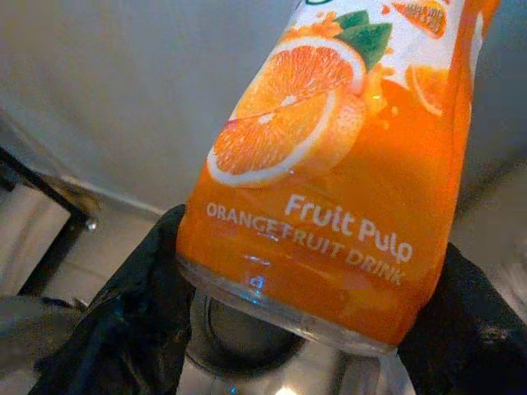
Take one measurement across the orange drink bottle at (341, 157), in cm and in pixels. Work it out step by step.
Actual span ≈ 5.2 cm
Edges: (221, 131), (458, 184)
Span in pixels = √((458 - 221)² + (184 - 131)²) = 243 px
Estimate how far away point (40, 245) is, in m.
0.844
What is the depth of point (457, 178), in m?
0.068
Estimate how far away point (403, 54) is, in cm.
7.0
